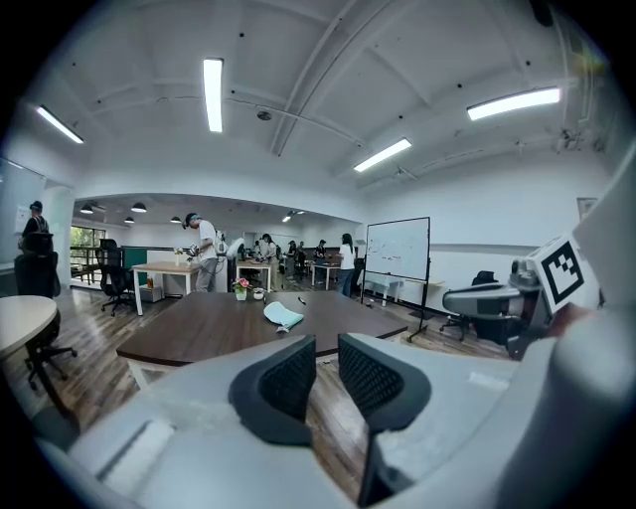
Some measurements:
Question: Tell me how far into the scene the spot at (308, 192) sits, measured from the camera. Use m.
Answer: Roughly 3.43 m from the viewpoint.

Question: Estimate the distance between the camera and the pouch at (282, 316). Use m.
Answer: It's about 0.69 m away.

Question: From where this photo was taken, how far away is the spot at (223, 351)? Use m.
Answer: Estimated at 0.39 m.

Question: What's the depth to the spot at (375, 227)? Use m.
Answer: About 2.58 m from the camera.

